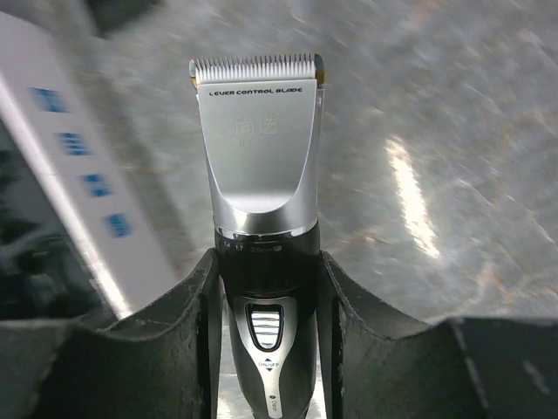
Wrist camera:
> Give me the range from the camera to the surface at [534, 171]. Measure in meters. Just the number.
0.190
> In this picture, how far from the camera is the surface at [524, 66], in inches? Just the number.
7.1
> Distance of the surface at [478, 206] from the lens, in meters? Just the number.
0.201
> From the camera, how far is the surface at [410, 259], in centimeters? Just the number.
21.7
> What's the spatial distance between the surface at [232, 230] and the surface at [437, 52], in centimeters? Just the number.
15.8
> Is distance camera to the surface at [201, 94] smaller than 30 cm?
Yes
